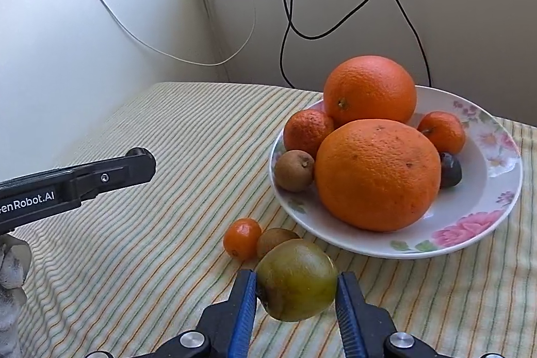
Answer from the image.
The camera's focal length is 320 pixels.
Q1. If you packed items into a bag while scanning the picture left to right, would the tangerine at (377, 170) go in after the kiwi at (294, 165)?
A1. yes

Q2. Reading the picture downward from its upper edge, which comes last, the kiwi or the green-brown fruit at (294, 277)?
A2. the green-brown fruit

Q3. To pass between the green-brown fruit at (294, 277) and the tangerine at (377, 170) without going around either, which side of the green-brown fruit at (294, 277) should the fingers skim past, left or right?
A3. right

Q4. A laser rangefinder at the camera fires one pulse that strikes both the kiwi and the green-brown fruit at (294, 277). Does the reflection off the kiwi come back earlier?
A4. no

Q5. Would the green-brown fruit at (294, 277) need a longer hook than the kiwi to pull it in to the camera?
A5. no

